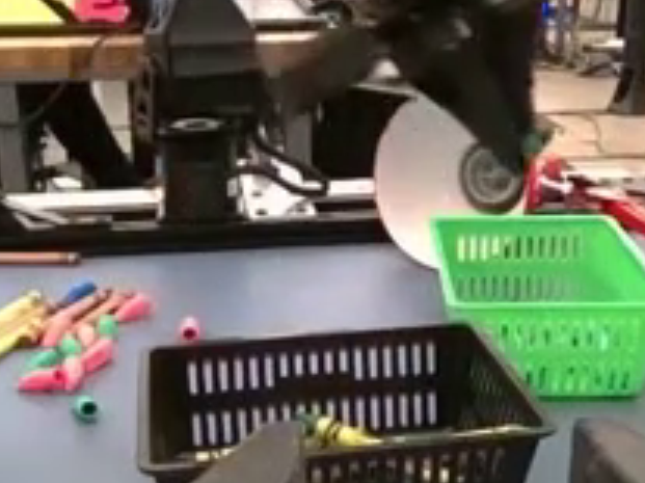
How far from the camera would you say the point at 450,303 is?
497 millimetres

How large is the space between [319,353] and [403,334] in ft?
0.130

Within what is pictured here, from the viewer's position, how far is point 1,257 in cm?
74.4

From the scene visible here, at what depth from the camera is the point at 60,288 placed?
0.688 metres

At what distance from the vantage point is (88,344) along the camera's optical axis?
0.585 m

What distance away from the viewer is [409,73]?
469mm

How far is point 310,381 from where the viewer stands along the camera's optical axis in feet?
1.498

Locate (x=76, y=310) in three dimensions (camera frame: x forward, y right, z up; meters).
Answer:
(0.632, -0.153, -0.044)

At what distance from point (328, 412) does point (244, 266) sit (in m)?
0.275

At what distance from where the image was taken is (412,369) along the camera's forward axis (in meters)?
0.471

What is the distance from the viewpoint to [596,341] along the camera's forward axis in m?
0.496

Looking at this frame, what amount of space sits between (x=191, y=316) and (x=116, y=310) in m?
0.048

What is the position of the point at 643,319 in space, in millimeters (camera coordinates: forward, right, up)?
(488, 156, -38)

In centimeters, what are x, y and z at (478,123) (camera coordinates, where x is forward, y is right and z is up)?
(49.6, 7.6, 5.6)

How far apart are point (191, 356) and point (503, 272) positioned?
0.840 feet

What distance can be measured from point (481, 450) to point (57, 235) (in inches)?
18.05

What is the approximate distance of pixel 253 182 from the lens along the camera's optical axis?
837mm
